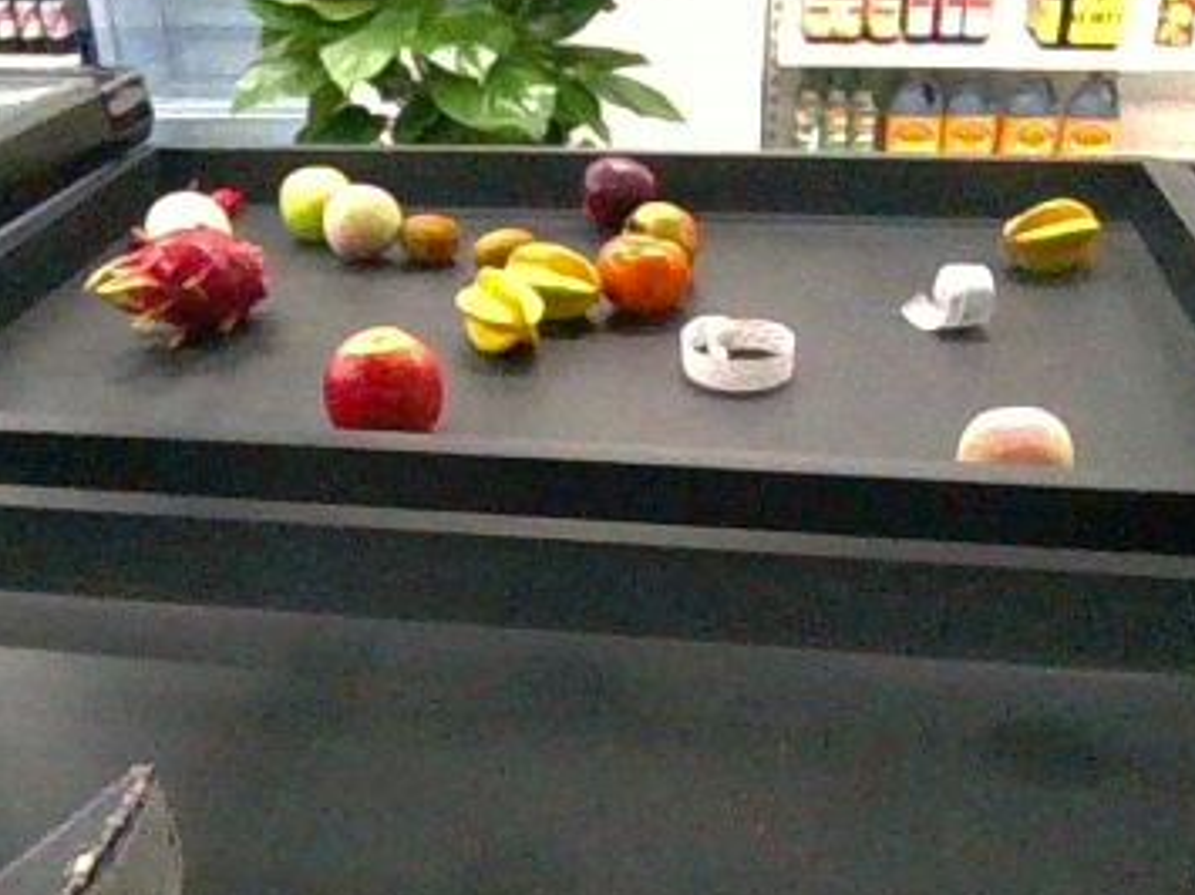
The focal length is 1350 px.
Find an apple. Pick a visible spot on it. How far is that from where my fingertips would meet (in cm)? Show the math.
Where the fingertips would meet: at (694, 801), depth: about 10.0 cm
Apple: at (378, 375), depth: about 104.7 cm
Ahead = object depth - fingertip depth = 104.7 - 10.0 = 94.7 cm
Right of the fingertips: about -17.2 cm
Down from the fingertips: about -12.0 cm
Total distance = sqrt(ahead^2 + right^2 + down^2) = sqrt(94.7^2 + (-17.2)^2 + (-12.0)^2) = 97.0 cm
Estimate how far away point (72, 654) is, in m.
0.83
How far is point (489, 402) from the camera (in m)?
1.13
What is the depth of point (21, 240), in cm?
131.0
